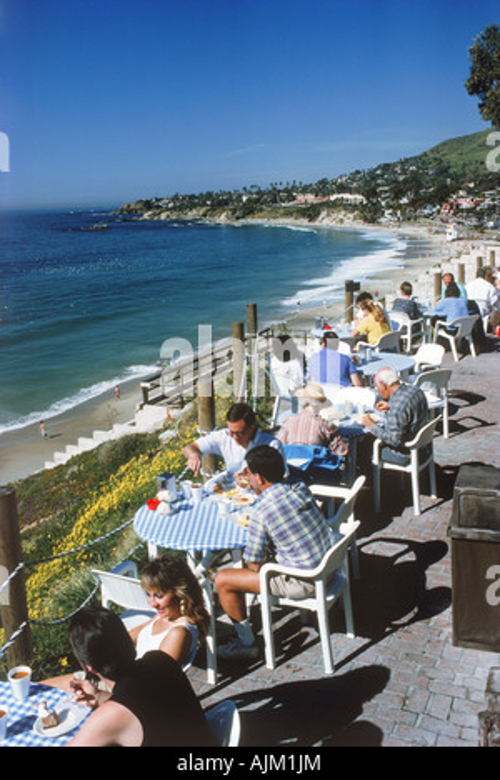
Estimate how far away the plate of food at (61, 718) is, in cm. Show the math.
Endpoints: (34, 730), (88, 709)
Actual size ≈ 23.1 cm
Size in the image = sqrt((88 - 34)^2 + (730 - 709)^2) = 58 px
Focal length ≈ 670 px
Depth = focal length * actual size / size in the image = 670 * 23.1 / 58 = 266.8 cm
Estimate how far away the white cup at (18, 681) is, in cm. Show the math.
Endpoints: (20, 665), (20, 702)
Actual size ≈ 15.4 cm
Size in the image = 702 - 665 = 37 px
Depth = focal length * actual size / size in the image = 670 * 15.4 / 37 = 278.9 cm
